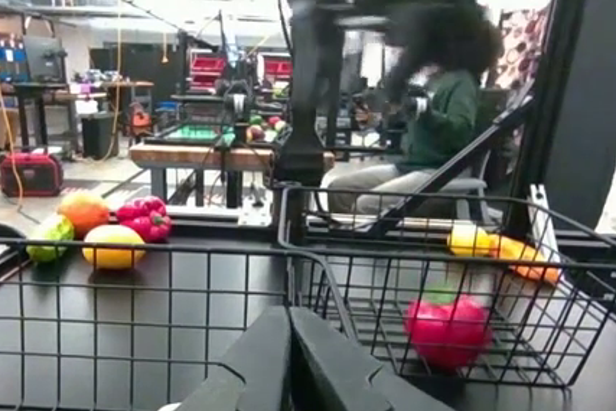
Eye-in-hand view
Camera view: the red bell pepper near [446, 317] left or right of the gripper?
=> right
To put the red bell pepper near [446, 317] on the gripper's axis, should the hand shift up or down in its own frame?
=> Down.
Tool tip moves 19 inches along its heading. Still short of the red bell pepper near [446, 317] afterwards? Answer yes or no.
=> No.
